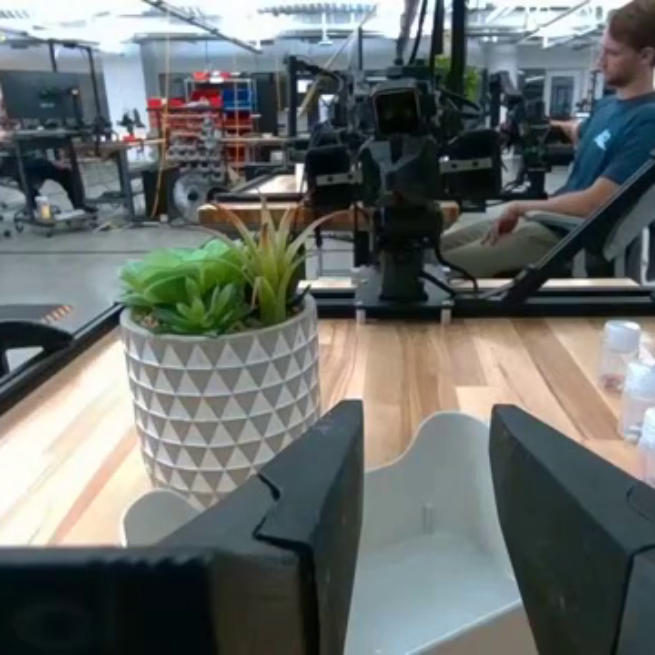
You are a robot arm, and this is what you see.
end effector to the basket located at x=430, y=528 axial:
0.198 m.
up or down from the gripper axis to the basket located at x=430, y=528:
Down.
